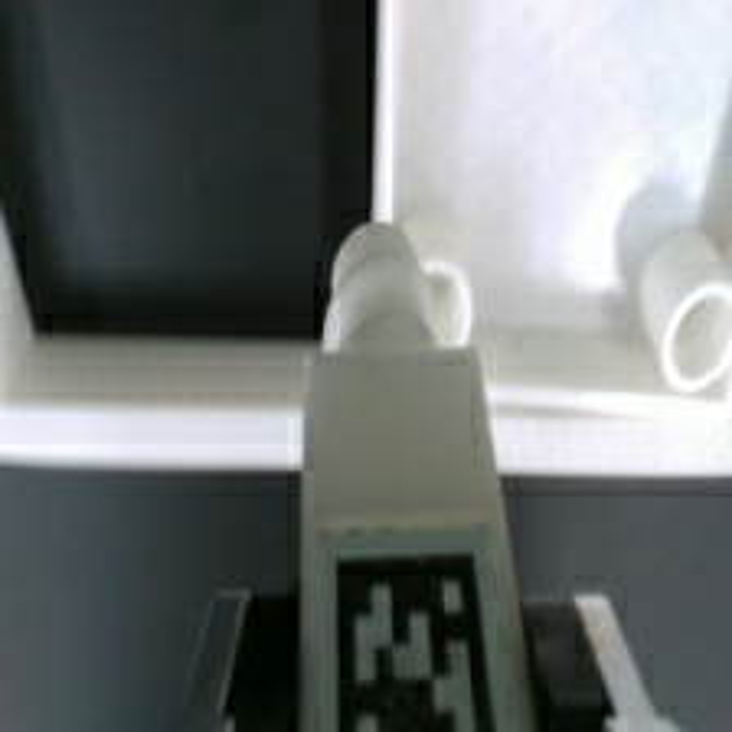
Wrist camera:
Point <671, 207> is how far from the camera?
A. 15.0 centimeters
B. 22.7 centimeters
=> B
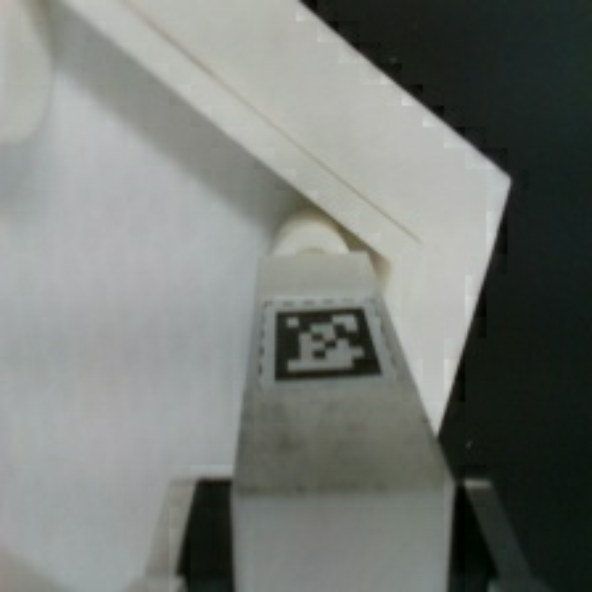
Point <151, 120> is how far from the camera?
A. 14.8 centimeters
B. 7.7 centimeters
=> A
